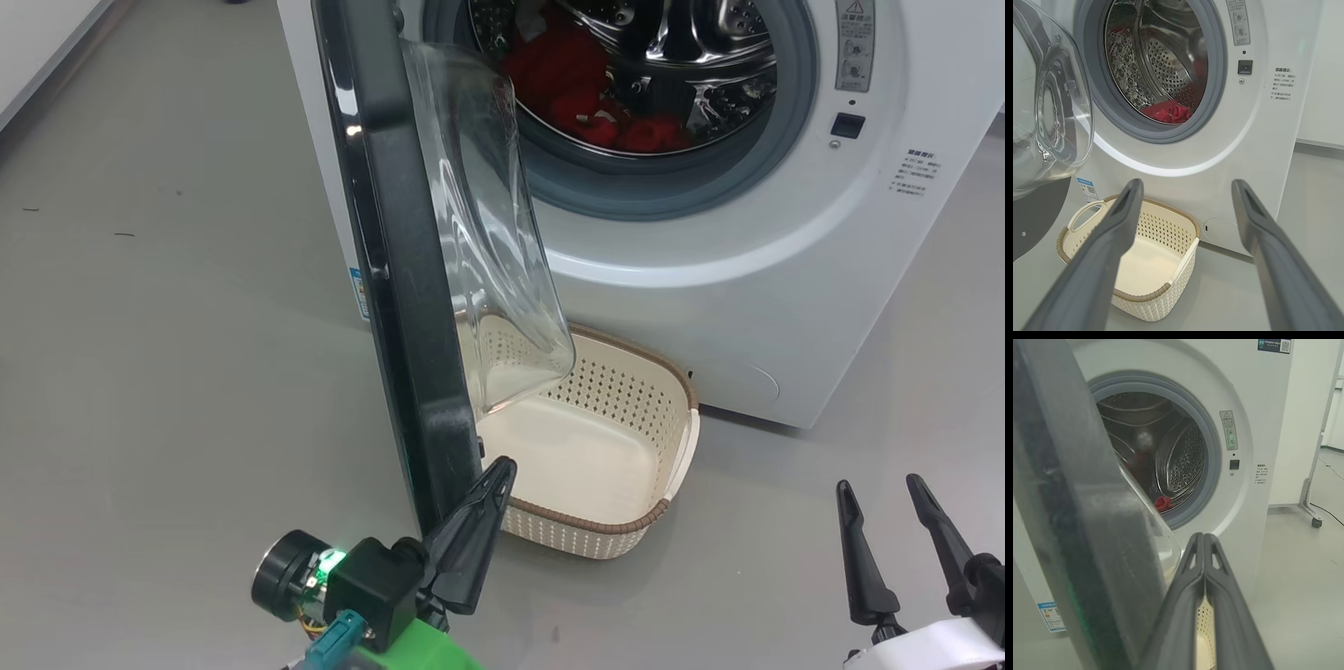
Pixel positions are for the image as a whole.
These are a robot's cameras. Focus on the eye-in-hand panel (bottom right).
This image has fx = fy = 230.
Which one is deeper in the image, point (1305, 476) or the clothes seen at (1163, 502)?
point (1305, 476)
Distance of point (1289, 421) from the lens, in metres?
about 0.977 m
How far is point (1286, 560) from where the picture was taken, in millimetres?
about 911 mm
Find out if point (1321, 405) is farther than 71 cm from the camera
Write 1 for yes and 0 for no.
1
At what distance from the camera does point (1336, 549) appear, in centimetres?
about 101.7 cm
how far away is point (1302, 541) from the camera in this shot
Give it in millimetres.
about 1056 mm
